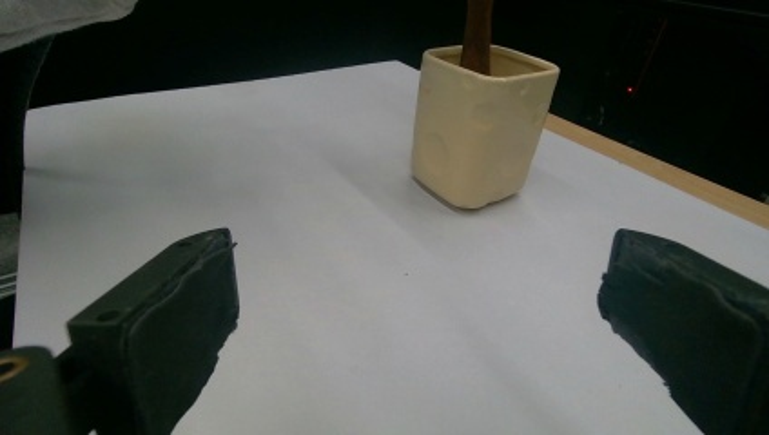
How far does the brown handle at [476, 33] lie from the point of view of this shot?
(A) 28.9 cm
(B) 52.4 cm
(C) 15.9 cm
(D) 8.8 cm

A

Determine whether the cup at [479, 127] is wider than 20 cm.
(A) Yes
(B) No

B

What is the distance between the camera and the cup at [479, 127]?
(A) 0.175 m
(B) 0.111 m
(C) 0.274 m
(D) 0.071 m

C

